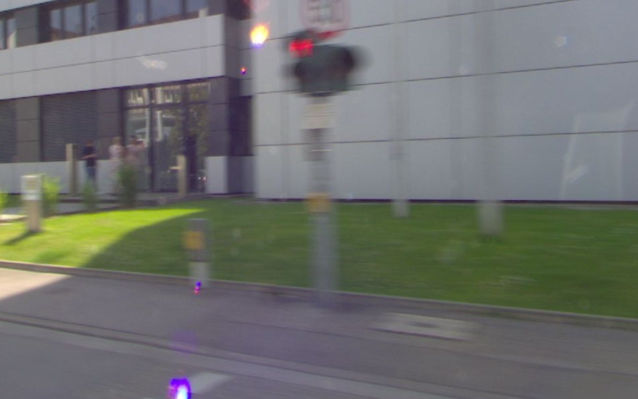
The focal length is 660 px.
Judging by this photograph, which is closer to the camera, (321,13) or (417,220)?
(321,13)

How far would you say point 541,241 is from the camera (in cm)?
857

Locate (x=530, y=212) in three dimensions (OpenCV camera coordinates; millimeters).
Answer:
(3507, 204, 11964)

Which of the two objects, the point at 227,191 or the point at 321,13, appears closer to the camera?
the point at 321,13

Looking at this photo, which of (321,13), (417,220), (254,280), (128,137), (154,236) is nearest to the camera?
(321,13)

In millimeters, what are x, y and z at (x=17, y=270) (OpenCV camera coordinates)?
(-4305, 998, 9020)

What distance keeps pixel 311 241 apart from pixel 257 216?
2709 mm

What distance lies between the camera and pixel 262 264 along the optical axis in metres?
8.38

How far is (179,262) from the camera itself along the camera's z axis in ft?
28.7

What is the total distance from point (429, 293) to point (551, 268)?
4.56 feet

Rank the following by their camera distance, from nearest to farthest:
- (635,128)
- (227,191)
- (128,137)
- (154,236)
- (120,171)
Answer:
1. (154,236)
2. (635,128)
3. (120,171)
4. (227,191)
5. (128,137)

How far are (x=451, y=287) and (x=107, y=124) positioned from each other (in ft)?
53.7

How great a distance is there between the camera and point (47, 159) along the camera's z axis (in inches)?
879

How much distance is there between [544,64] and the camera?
13.2 meters

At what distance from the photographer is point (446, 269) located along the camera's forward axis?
304 inches

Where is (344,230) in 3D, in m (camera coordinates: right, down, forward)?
(0.34, 0.41, 9.63)

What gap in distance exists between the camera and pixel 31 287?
812cm

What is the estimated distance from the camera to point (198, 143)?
25441 millimetres

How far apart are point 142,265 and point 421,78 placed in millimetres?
7684

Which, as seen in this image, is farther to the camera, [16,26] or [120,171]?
[16,26]

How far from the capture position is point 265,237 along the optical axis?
9.51m

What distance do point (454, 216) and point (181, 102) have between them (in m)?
15.3

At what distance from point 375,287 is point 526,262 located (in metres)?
1.70
